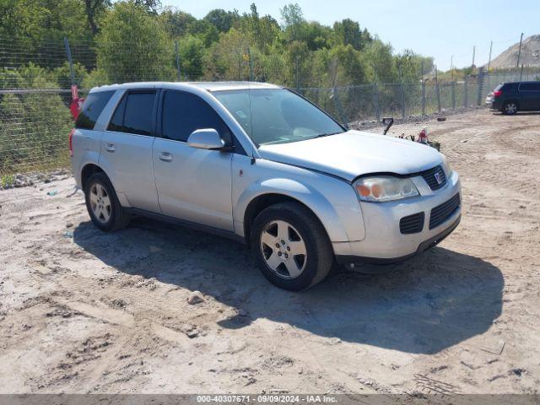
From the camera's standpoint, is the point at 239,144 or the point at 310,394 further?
the point at 239,144

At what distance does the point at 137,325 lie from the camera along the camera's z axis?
150 inches

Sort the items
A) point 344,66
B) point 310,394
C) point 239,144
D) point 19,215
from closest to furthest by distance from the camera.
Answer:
point 310,394, point 239,144, point 19,215, point 344,66

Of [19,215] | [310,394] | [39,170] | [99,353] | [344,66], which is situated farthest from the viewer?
[344,66]

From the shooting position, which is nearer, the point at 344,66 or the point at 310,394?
the point at 310,394

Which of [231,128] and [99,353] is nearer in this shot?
[99,353]

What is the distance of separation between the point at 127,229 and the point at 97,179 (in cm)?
75

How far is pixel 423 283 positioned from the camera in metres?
4.29

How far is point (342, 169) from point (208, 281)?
66.7 inches

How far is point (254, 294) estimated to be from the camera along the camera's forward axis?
13.9 feet

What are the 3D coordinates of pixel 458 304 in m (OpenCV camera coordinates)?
(1.50, 0.81, 3.89)

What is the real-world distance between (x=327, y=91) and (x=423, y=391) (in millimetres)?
20733

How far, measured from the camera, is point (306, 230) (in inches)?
154

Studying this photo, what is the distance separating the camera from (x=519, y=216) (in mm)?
6133

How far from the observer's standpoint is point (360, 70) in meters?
37.5

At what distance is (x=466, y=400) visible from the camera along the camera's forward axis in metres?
2.77

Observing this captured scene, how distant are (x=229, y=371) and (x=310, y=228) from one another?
4.28ft

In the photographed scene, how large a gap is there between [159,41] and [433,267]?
13773 mm

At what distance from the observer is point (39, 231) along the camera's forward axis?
6.36 meters

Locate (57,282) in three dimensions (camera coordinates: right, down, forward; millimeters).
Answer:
(-2049, 770, 4711)

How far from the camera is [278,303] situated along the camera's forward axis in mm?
4047

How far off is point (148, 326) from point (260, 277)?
47.5 inches

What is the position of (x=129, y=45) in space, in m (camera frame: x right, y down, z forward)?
(-4.51, -5.05, 15.67)
